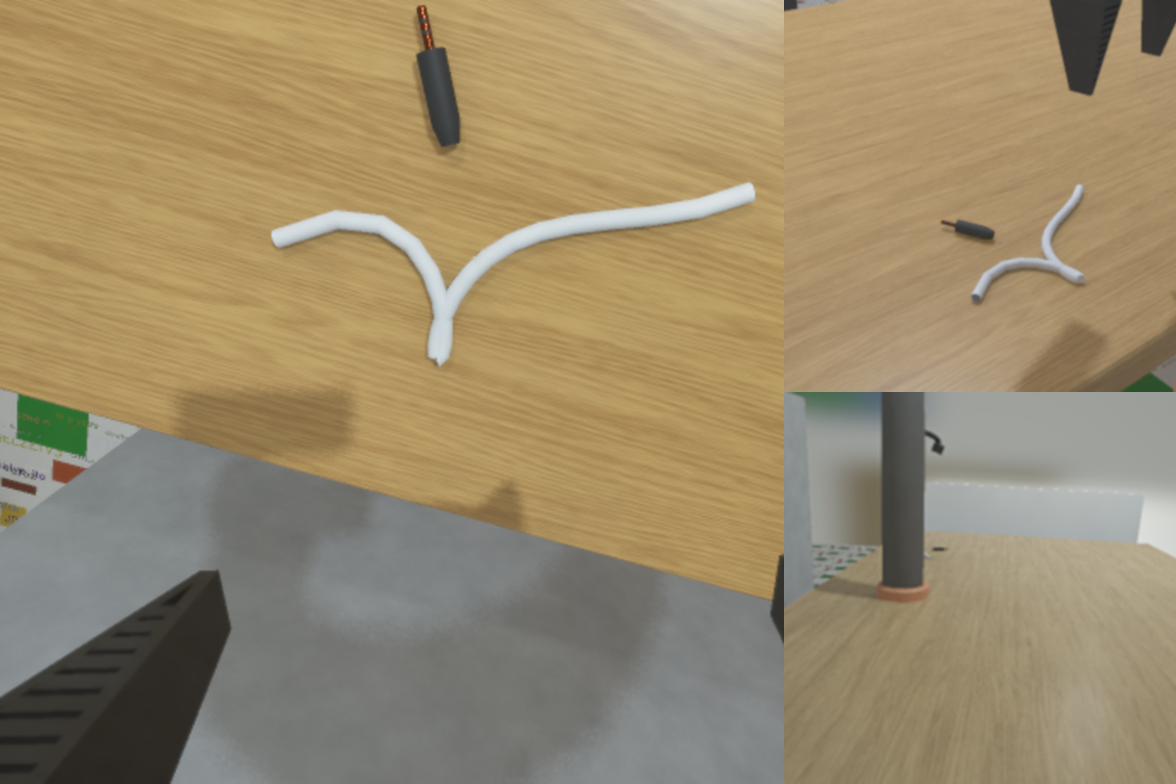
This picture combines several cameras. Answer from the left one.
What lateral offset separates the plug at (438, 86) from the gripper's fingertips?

Left by 1.8 cm.

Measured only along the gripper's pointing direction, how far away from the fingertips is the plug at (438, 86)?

14.1 cm.

